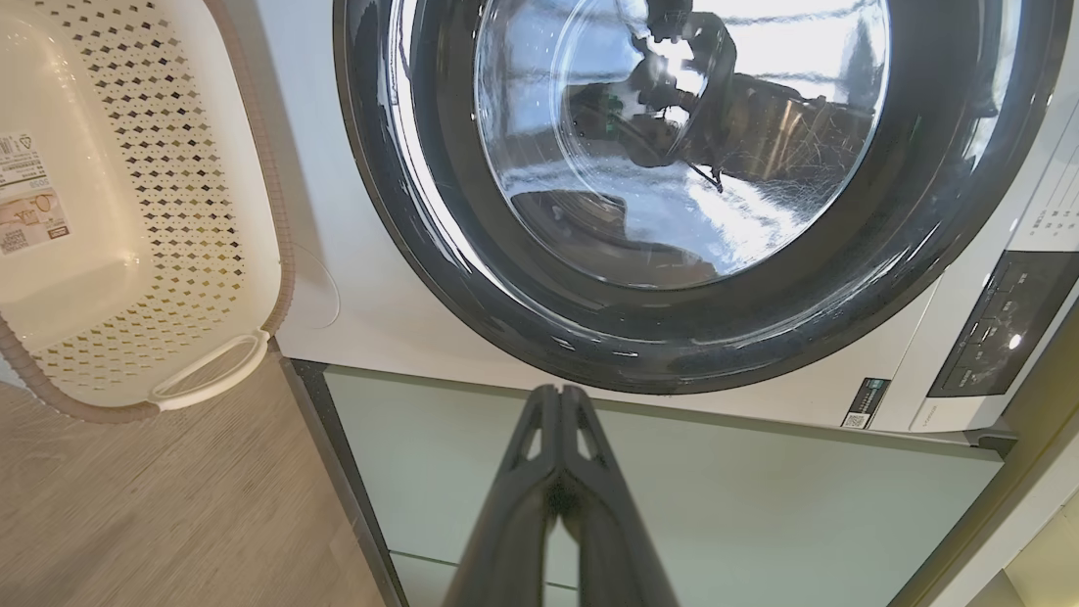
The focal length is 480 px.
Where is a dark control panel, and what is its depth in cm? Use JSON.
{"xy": [1008, 325], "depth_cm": 39.6}
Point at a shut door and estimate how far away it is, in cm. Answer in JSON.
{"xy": [945, 186], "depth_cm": 31.2}
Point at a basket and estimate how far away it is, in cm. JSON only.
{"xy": [219, 186], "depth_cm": 40.4}
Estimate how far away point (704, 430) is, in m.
0.51
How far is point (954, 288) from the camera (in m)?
0.38
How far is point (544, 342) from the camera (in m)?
0.44
